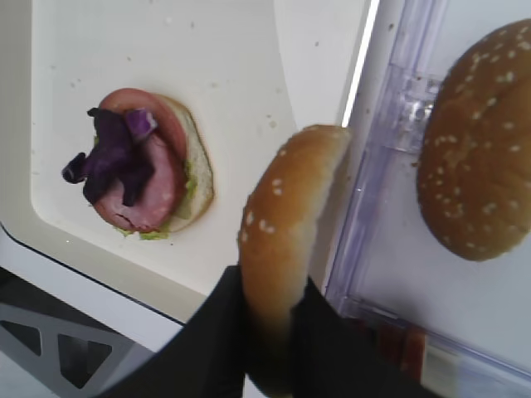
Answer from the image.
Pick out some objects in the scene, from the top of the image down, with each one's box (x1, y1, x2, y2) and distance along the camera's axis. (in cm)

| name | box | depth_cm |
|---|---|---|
| clear plastic container | [326, 0, 531, 398] | 22.5 |
| white tray | [0, 0, 369, 321] | 23.2 |

